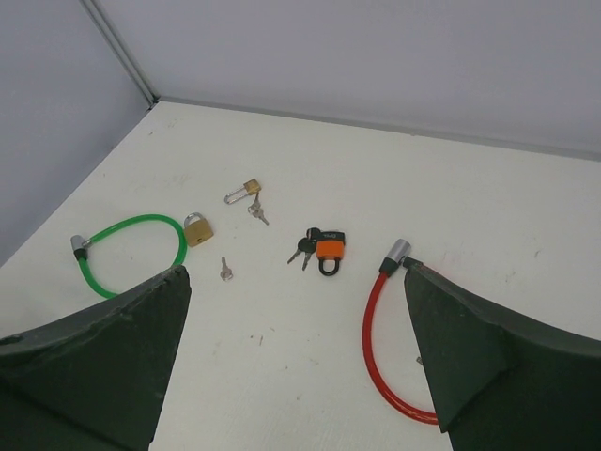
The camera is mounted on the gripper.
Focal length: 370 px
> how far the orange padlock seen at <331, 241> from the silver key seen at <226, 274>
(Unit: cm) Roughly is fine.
18
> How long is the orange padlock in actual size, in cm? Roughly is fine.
7
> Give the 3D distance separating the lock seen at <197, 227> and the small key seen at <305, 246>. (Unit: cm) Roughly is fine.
21
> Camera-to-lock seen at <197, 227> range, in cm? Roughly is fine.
67
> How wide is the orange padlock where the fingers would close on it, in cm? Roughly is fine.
4
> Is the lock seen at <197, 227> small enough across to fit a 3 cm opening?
No
